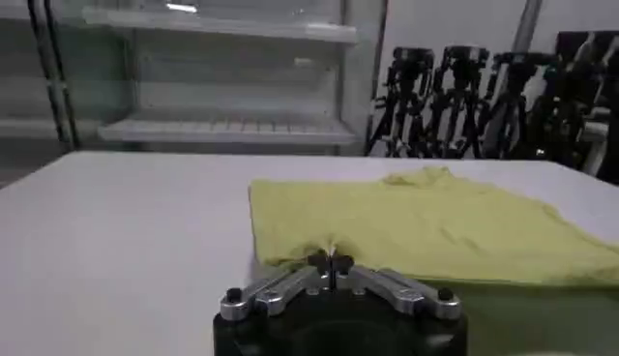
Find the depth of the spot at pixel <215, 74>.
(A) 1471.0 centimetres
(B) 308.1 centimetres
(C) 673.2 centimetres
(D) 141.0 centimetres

(D) 141.0 centimetres

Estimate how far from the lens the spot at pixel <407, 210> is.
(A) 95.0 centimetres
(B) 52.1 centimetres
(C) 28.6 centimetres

(B) 52.1 centimetres

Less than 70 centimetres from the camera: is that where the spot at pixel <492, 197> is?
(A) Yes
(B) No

(A) Yes

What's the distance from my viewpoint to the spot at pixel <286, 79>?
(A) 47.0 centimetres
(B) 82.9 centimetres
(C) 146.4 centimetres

(C) 146.4 centimetres

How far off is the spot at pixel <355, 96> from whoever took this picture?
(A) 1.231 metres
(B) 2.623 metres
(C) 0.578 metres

(A) 1.231 metres

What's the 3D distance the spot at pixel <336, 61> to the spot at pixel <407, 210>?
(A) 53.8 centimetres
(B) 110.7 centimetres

(B) 110.7 centimetres

